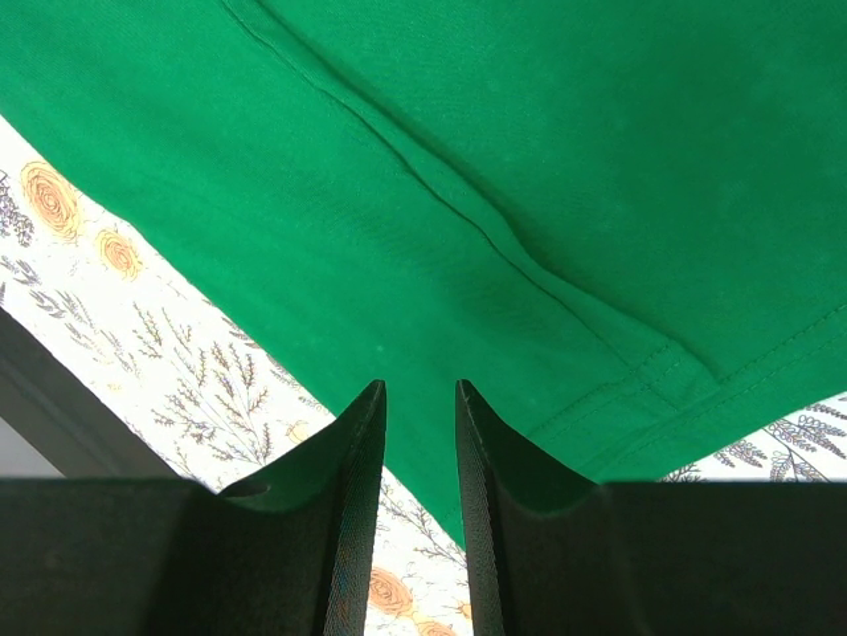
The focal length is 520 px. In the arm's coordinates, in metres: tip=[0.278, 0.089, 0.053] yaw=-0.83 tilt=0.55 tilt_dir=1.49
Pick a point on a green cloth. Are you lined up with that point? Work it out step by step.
Green cloth: at (572, 206)
Where the gripper would land: (465, 329)
Gap right in the image ≈ 0.031 m
Gap up in the image ≈ 0.047 m
Image right, in the arm's axes = (cos(yaw), sin(yaw)) = (cos(-0.83), sin(-0.83)) = (0.675, -0.738)
Image up, in the arm's axes = (-sin(yaw), cos(yaw)) = (0.738, 0.675)
Move = gap right · image right + gap up · image up = 0.031 · (0.675, -0.738) + 0.047 · (0.738, 0.675) = (0.056, 0.009) m
New position = tip + move = (0.278, 0.089) + (0.056, 0.009) = (0.334, 0.098) m
Distance to move = √(0.056² + 0.009²) = 0.057 m
Lined up (within 0.02 m)? 0.057 ≥ 0.02, so no
